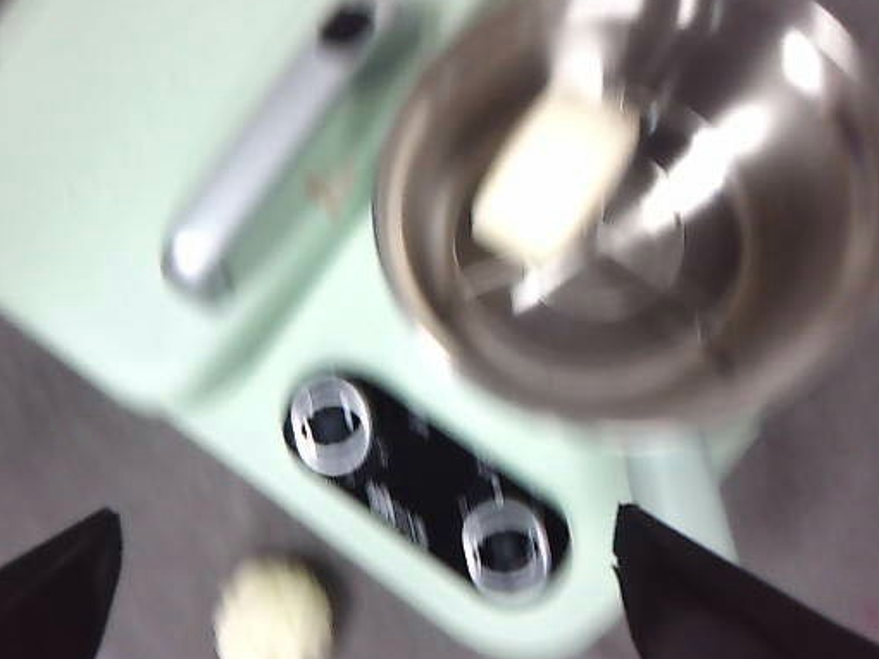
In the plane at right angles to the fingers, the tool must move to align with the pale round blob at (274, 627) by 4.2 cm left and 17.6 cm down.
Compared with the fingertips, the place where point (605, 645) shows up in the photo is lower.
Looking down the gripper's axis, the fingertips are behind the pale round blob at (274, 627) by 18.0 cm.
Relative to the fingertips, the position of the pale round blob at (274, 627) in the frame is lower.
